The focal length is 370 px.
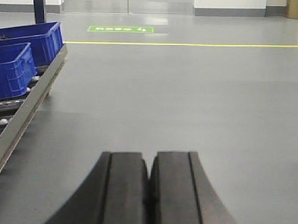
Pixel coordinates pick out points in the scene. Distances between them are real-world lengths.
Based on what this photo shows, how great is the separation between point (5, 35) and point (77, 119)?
63.1cm

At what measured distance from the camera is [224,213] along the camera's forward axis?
9.5 cm

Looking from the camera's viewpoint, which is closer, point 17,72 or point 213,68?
point 17,72

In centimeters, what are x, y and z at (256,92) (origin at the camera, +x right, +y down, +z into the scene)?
(72.8, -13.3, 255.9)

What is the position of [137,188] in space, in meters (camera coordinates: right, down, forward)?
(-0.003, 0.020, 0.102)

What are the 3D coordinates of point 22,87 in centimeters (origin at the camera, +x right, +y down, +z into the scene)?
(-54.0, -10.6, 159.2)

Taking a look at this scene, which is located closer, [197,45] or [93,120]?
[93,120]

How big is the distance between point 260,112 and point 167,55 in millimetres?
1237

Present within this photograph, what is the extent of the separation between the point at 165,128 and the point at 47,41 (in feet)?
2.581

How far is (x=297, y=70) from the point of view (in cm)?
297.7

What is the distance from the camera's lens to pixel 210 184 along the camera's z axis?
0.359ft

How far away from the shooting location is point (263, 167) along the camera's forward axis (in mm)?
1779

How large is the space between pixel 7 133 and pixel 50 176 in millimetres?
421

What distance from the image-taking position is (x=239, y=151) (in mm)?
1890

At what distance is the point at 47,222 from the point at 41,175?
1.643m

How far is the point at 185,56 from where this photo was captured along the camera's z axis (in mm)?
3284

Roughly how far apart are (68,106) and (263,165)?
1178mm

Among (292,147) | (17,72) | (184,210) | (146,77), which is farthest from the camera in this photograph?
(146,77)

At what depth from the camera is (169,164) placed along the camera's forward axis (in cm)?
11.0

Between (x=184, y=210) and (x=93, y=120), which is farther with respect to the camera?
(x=93, y=120)

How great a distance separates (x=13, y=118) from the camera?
1338 mm

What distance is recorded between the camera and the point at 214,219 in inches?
3.61

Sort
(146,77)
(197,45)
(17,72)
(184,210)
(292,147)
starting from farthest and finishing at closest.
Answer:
(197,45) > (146,77) > (292,147) > (17,72) > (184,210)
